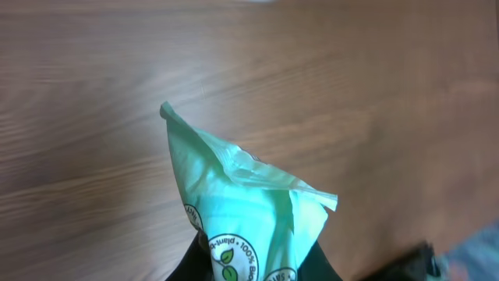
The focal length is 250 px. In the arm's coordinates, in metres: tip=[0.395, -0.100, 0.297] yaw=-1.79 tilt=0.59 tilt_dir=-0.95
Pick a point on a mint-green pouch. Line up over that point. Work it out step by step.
Mint-green pouch: pixel (255, 209)
Going straight down, the gripper lands at: (247, 230)
Error right in the picture ≈ -0.008 m (as if seen from straight overhead; perspective puts the point's pixel right of the landing spot)
Error up in the picture ≈ 0.016 m
Picture right, in the arm's axes = (cos(yaw), sin(yaw)) = (cos(-1.79), sin(-1.79)) = (-0.217, -0.976)
Picture up, in the arm's axes = (-sin(yaw), cos(yaw)) = (0.976, -0.217)
Move = error right · picture right + error up · picture up = -0.008 · (-0.217, -0.976) + 0.016 · (0.976, -0.217) = (0.017, 0.004) m
Goal = tip + move = (0.395, -0.100) + (0.017, 0.004) = (0.412, -0.096) m
Length of the move = √(0.017² + 0.004²) = 0.017 m
Lined up already (within 0.02 m)? 0.017 < 0.02, so yes
